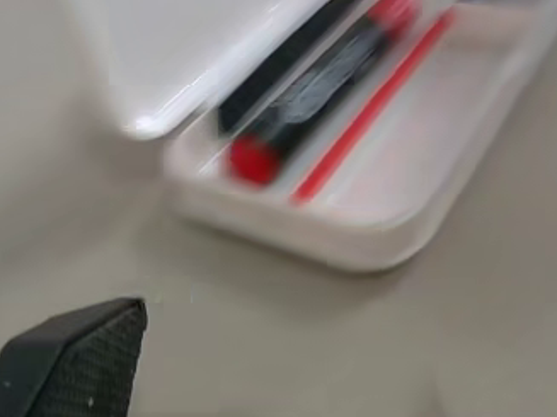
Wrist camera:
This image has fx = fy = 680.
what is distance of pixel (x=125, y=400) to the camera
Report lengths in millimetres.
94 mm
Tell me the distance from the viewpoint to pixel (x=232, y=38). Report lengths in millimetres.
269 mm
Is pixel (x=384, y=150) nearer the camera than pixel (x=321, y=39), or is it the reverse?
pixel (x=384, y=150)
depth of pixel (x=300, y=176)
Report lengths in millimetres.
254 mm
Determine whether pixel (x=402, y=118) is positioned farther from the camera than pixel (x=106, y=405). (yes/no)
yes
